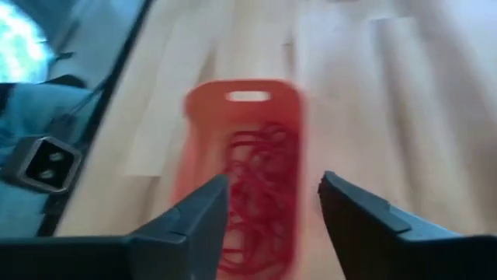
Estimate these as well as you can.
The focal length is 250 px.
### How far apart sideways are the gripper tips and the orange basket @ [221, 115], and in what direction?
Left by 4.1 cm.

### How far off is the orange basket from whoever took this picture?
24.0 cm.

